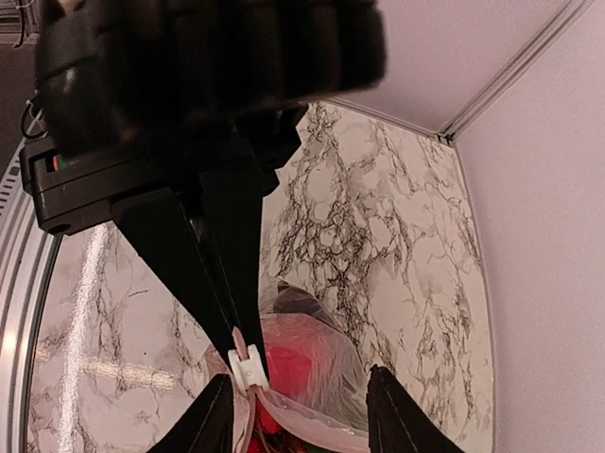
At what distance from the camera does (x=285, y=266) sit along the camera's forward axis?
1.430 ft

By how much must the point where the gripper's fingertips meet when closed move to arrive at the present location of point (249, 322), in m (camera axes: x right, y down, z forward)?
(-0.016, -0.020, 0.008)

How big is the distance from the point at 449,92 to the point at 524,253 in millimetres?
399

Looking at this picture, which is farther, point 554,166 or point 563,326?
point 554,166

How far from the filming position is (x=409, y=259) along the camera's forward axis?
20.12 inches

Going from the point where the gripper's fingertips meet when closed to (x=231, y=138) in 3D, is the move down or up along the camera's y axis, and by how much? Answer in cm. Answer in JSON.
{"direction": "up", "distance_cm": 7.8}

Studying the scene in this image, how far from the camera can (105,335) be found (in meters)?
0.322

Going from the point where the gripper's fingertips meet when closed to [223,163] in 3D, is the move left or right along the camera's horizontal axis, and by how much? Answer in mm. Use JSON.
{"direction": "left", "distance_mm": 22}

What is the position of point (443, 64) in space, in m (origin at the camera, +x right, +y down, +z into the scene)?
(0.319, -0.341, 0.590)

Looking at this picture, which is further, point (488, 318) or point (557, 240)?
point (488, 318)

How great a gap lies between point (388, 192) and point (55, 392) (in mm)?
582

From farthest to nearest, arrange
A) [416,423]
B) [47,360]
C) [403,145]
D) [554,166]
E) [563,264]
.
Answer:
[403,145]
[554,166]
[563,264]
[47,360]
[416,423]

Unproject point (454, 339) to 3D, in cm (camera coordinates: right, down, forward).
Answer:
(26.5, 19.2, 47.4)

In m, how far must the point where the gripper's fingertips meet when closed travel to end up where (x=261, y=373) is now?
0.016

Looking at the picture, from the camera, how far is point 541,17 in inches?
17.12

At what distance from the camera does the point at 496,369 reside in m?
0.477

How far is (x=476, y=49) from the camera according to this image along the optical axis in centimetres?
54.2

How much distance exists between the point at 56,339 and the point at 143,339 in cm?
11.2

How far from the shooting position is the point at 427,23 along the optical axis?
50.4 cm

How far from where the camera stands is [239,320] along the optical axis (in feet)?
0.328

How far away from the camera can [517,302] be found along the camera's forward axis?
1.599 feet

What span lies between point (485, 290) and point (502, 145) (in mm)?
307

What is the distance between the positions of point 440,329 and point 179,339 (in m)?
0.392

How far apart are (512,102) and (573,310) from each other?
444 millimetres

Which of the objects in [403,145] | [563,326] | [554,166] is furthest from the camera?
[403,145]

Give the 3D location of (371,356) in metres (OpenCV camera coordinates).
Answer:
(0.107, 0.184, 0.419)
